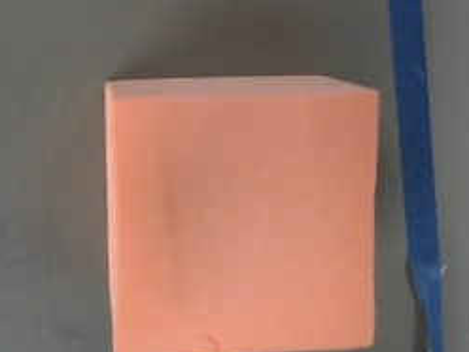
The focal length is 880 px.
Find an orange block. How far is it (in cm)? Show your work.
Position in the image: (243, 178)
Endpoints: (108, 221), (372, 216)
Apparent size = √((372 - 108)² + (221 - 216)²) = 264 px
True size ≈ 6.0 cm
Depth = focal length · true size / apparent size = 880 · 6.0 / 264 = 20.0 cm
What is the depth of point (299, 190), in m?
0.197
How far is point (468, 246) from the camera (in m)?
0.267
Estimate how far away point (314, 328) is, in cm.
20.1
